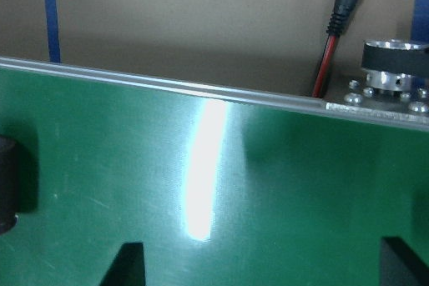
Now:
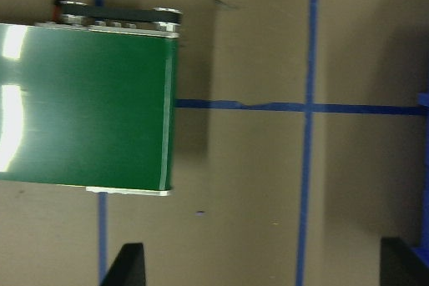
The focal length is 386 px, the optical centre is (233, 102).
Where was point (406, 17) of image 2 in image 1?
out of view
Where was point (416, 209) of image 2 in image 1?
out of view
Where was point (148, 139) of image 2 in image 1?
out of view
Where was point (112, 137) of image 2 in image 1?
out of view
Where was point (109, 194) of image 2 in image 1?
out of view
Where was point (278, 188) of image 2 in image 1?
out of view
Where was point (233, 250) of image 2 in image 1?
out of view
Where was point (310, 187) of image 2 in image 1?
out of view
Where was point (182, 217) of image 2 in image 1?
out of view
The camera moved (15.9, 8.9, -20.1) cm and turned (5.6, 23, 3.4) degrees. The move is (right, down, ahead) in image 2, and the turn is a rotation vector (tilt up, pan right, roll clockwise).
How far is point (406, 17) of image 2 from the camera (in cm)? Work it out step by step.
In image 1: out of view, so can't triangulate
Estimated depth ~ 44.7 cm
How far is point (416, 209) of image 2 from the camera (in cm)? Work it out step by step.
In image 1: out of view, so can't triangulate
Estimated depth ~ 47.7 cm
